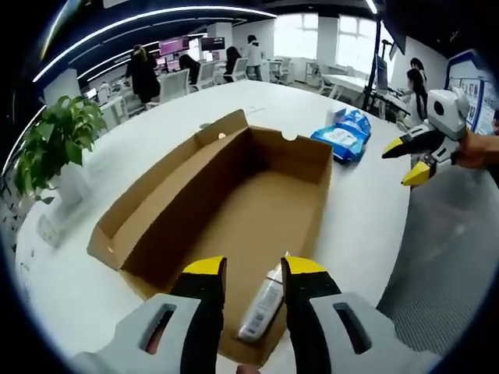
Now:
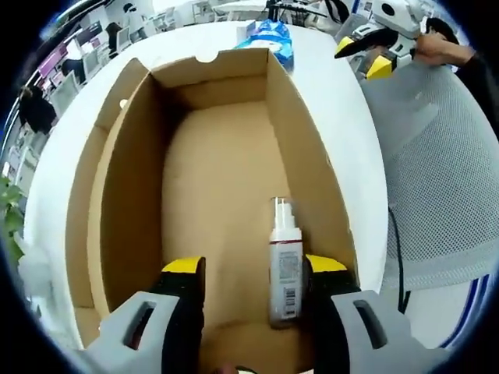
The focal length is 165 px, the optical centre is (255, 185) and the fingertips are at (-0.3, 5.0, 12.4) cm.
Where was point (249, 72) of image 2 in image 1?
[314, 159]
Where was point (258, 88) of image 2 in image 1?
[317, 174]
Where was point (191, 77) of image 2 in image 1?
[274, 144]
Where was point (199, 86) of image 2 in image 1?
[277, 152]
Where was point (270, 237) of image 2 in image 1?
[268, 274]
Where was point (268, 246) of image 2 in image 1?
[264, 279]
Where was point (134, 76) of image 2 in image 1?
[236, 122]
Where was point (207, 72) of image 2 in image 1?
[285, 146]
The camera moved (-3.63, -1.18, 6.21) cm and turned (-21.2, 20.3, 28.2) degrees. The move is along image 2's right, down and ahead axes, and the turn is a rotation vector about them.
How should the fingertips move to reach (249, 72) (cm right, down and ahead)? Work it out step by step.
In image 1: (314, 159)
Lens distortion: too large to triangulate
Depth by eye ≈ 17.5 cm
Right of the camera ≈ -0.8 cm
Down from the camera ≈ -14.4 cm
From the fingertips = (right, down, depth) - fingertips = (-0.8, -14.4, 17.5) - (-0.3, 5.0, 12.4) = (-0.5, -19.4, 5.1) cm
Between the fingers? no
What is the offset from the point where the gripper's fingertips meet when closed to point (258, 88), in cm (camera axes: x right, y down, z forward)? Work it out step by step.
In image 1: (317, 174)
Lens distortion: too large to triangulate
Depth by eye ≈ 20.2 cm
Right of the camera ≈ 0.4 cm
Down from the camera ≈ -13.6 cm
From the fingertips = (right, down, depth) - fingertips = (0.4, -13.6, 20.2) - (-0.3, 5.0, 12.4) = (0.7, -18.6, 7.8) cm
Between the fingers? no
